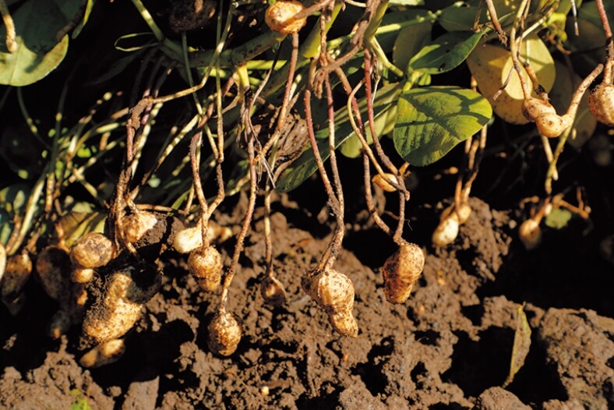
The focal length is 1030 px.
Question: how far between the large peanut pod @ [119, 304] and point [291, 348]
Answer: 9 centimeters.

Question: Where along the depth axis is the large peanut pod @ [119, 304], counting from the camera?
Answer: 43 centimeters.

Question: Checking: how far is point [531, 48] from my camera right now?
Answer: 50 centimeters.

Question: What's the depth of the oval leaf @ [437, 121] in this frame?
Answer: 44 centimeters.

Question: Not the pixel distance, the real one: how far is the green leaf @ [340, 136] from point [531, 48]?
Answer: 11 centimeters.

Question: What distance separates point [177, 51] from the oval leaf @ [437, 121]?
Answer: 12 centimeters.

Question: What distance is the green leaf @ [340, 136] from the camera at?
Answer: 45 centimeters.

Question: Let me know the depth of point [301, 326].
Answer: 48 centimeters.

